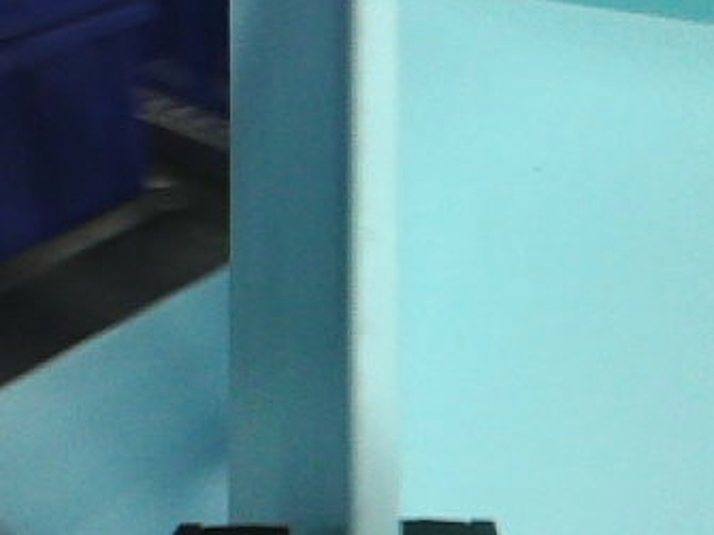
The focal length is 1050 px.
I need the actual distance from the light-blue bin located at x=685, y=357 to pixel x=197, y=197, not the on-screen one. I need it in cm.
Answer: Approx. 64.8 centimeters.
For my depth test, please say which of the light-blue bin located at x=685, y=357 and pixel x=96, y=30 is the farther object.
Answer: Pixel x=96, y=30.
Of pixel x=197, y=197 and pixel x=582, y=514, which one is farther from the camera?
Answer: Pixel x=197, y=197.
What's the as-the-crow-flies distance from pixel x=325, y=167 to pixel x=561, y=352? I need it in cm.
Answer: Approx. 11.2 centimeters.
Which is nearer to us in this shot, pixel x=561, y=352 or pixel x=56, y=9?
Answer: Pixel x=561, y=352.
Work out whether pixel x=683, y=114 or pixel x=325, y=167 is the more distant one.
Answer: Pixel x=683, y=114.
